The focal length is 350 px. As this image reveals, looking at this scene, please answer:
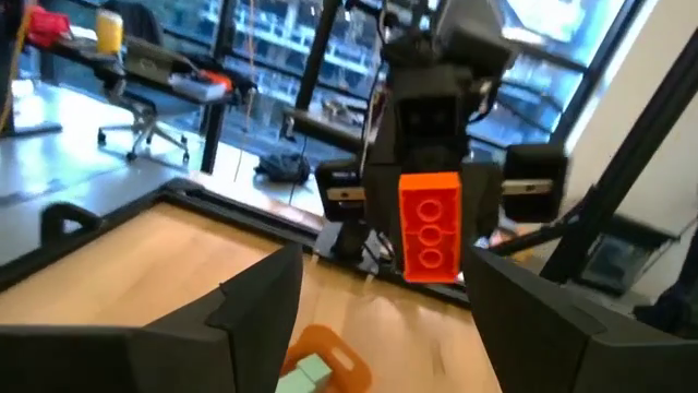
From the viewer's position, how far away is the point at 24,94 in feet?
10.167

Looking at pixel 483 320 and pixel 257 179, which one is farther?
pixel 257 179

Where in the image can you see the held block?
[430,227]

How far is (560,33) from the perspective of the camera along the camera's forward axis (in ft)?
9.509

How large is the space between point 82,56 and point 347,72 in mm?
1948

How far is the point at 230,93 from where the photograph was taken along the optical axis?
2.132m

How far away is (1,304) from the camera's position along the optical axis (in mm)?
380

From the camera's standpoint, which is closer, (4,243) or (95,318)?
(95,318)

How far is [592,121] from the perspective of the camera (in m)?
2.715

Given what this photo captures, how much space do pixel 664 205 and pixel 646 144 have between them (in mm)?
2875

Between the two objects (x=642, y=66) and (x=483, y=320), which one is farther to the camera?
(x=642, y=66)

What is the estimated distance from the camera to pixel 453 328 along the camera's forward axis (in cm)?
60.2

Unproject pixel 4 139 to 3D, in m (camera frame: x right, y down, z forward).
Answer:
(-2.379, -0.415, 2.394)

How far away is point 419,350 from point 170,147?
10.146 feet

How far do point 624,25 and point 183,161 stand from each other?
3665 mm

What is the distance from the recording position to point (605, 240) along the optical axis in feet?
9.393

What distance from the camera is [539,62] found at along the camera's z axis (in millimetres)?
2998

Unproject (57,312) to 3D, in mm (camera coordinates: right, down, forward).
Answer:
(-331, 127, 392)
